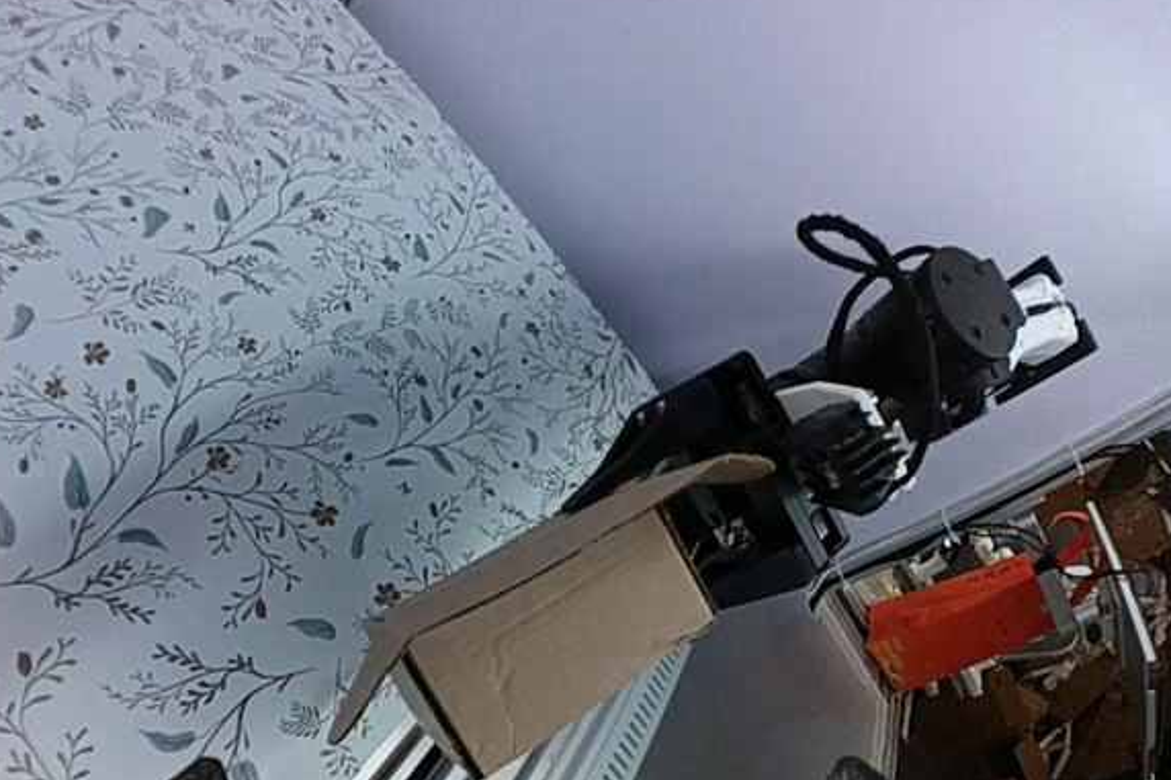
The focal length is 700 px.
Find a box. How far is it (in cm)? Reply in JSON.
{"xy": [529, 635], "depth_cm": 22.4}
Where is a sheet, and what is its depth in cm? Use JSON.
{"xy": [238, 359], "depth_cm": 41.7}
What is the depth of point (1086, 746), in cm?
289.6
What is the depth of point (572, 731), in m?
0.463
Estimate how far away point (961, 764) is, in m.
3.126
